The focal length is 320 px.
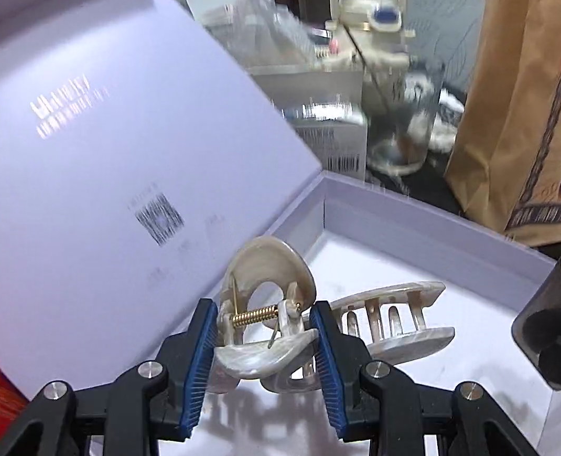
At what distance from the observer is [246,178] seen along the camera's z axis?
0.607 feet

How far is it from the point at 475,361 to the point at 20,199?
0.890 feet

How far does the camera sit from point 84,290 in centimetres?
12.5

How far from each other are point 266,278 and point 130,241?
73 millimetres

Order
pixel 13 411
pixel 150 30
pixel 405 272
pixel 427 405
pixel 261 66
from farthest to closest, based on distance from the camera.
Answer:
pixel 261 66 > pixel 405 272 > pixel 150 30 > pixel 13 411 > pixel 427 405

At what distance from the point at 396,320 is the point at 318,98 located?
0.651 feet

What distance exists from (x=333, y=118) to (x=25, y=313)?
0.248 meters

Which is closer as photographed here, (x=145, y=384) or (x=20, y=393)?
(x=145, y=384)

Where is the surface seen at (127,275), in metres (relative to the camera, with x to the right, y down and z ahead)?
(-0.071, 0.022, 0.138)

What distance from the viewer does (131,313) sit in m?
0.135

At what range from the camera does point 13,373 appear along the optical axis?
0.096 meters

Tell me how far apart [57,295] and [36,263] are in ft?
0.058

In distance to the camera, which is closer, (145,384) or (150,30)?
(145,384)

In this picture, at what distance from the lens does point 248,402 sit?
16.9 centimetres

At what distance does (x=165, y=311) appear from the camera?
144 mm

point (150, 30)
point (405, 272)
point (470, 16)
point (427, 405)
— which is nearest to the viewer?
point (427, 405)

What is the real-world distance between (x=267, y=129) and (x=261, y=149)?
16mm

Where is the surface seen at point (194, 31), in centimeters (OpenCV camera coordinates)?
(-5.7, -13.5, 18.6)

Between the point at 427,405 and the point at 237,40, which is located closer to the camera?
the point at 427,405

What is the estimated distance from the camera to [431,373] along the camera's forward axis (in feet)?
0.551

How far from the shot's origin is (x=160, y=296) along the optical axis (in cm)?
14.5

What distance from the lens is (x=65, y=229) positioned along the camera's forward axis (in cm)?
12.5

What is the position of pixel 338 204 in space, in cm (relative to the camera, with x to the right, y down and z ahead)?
(4.2, -1.6, 22.9)
